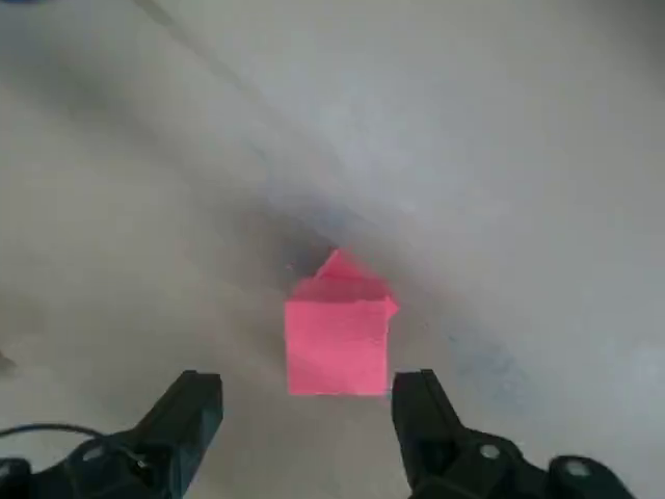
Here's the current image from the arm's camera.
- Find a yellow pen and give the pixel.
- Yellow pen not found
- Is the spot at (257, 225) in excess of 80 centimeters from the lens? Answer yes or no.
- No
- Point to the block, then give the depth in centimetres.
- (339, 337), 23.9 centimeters
